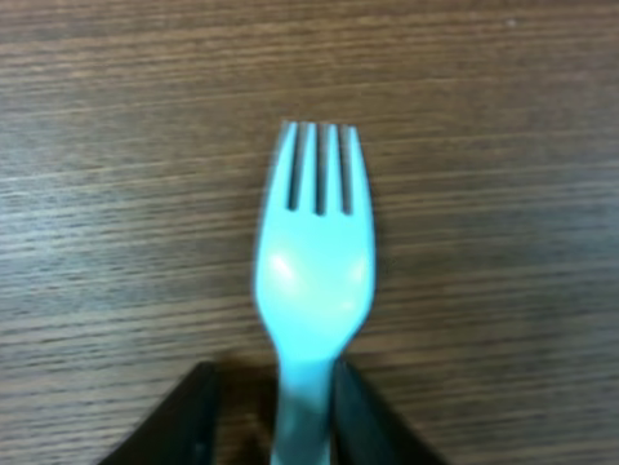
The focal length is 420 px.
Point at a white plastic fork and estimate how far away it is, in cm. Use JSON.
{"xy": [314, 277], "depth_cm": 9.3}
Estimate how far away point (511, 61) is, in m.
0.11
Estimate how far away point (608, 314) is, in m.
0.10
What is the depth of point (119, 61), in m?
0.10
